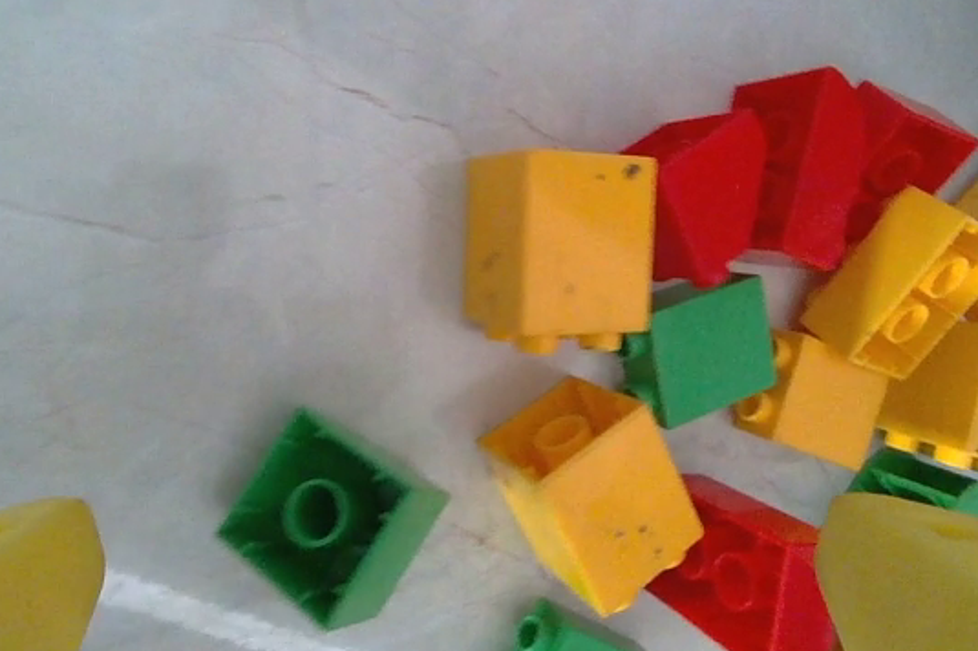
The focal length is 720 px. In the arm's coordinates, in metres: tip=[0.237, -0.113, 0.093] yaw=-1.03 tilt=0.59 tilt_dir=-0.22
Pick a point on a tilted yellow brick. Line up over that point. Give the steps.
Tilted yellow brick: pixel (595, 498)
Spot straight below the gripper: (327, 420)
Offset right in the picture: about 0.053 m
Offset up in the picture: about -0.018 m
Picture right, in the arm's axes = (cos(yaw), sin(yaw)) = (cos(-1.03), sin(-1.03)) = (0.515, -0.857)
Picture up, in the arm's axes = (-sin(yaw), cos(yaw)) = (0.857, 0.515)
Move = offset right * picture right + offset up * picture up = 0.053 * (0.515, -0.857) + (-0.018) * (0.857, 0.515) = (0.012, -0.055) m
Target = tip + move = (0.237, -0.113) + (0.012, -0.055) = (0.249, -0.168) m
Distance to move = sqrt(0.012^2 + (-0.055)^2) = 0.056 m
Lined up before the move (within 0.02 m)? 0.056 >= 0.02, so no
